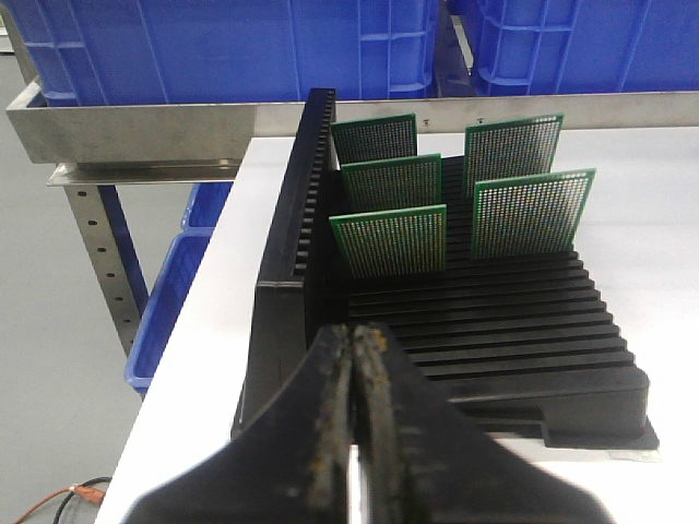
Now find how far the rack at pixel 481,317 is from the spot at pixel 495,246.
0.053 meters
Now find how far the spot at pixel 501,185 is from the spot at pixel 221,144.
0.386 meters
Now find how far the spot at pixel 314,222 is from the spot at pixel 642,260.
0.252 meters
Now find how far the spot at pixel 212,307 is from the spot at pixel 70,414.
0.985 meters
